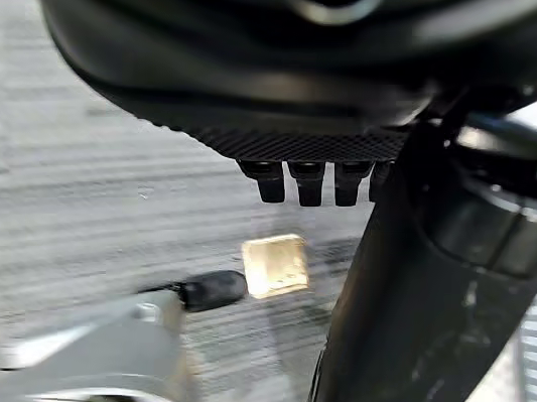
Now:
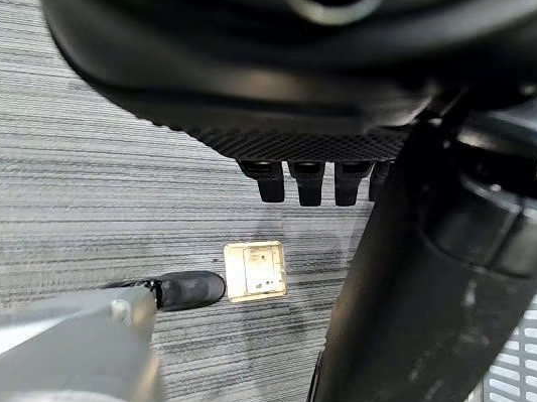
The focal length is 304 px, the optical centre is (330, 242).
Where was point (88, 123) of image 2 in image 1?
[105, 144]
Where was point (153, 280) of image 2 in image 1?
[178, 283]
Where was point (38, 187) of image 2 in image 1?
[66, 207]
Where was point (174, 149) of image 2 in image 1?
[185, 157]
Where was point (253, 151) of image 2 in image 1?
on the gripper
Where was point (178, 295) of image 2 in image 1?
[203, 296]
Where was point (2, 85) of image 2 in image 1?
[24, 117]
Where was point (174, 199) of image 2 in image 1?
[190, 205]
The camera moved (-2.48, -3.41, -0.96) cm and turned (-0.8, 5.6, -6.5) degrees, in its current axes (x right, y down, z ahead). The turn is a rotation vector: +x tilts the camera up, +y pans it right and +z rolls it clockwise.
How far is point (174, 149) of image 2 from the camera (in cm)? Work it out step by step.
Match in image 1: (185, 157)
Lens distortion: small
Corrected for the turn = (185, 157) rotated by (0.8, -5.6, 6.5) degrees = (158, 129)
Disparity in y = 129 - 149 = -20 px
Pixels from centre = 129 - 242 = -113 px
Depth = (focal length * move down - pixels from centre * move ahead) / disparity = (304 * (-3.41) - (-113) * (-0.96)) / (-20) = (-1036.64 - 108.48) / (-20) = -1145.12 / (-20) = 57.3 cm
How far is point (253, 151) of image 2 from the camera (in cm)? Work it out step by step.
Match in image 1: it moves with the camera, so can't triangulate
Depth ~ 8.5 cm
